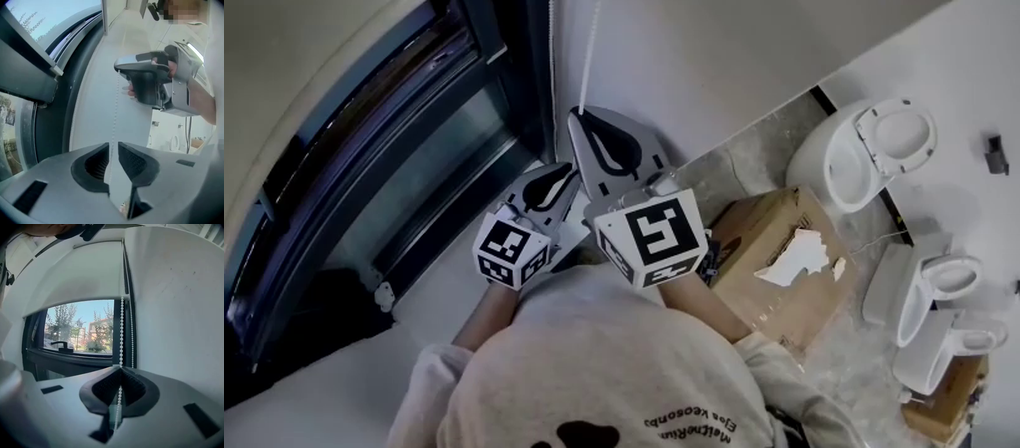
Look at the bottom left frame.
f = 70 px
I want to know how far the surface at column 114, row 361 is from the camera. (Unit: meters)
0.233

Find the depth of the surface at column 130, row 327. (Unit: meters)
0.212

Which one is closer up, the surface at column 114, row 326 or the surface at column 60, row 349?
surface at column 114, row 326

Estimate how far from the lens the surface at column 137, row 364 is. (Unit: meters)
0.195

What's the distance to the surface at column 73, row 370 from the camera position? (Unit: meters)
0.261

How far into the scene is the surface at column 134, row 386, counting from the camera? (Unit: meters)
0.067

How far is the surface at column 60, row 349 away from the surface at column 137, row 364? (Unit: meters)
0.451

